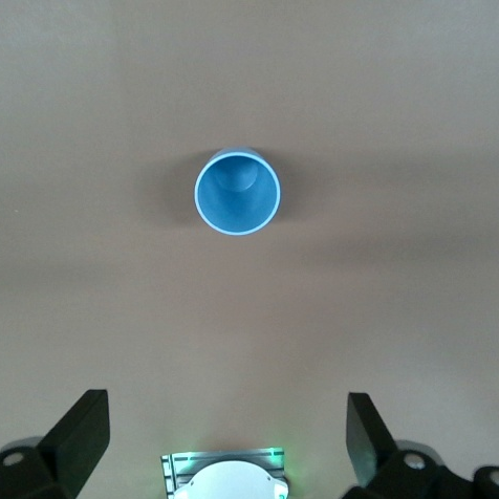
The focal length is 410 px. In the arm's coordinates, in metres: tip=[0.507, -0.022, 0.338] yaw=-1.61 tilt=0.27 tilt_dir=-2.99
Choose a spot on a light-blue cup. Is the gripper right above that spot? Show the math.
Light-blue cup: pixel (238, 191)
Spot straight below the gripper: (230, 207)
Offset right in the image ≈ 0.010 m
Offset up in the image ≈ 0.007 m
Image right, in the arm's axes = (cos(yaw), sin(yaw)) = (cos(-1.61), sin(-1.61)) = (-0.039, -0.999)
Image up, in the arm's axes = (-sin(yaw), cos(yaw)) = (0.999, -0.039)
Move = offset right · image right + offset up · image up = 0.010 · (-0.039, -0.999) + 0.007 · (0.999, -0.039) = (0.007, -0.010) m
Target = tip + move = (0.507, -0.022) + (0.007, -0.010) = (0.514, -0.032) m
Length of the move = √(0.007² + (-0.010)²) = 0.012 m
Lined up (within 0.02 m)? 0.012 < 0.02, so yes
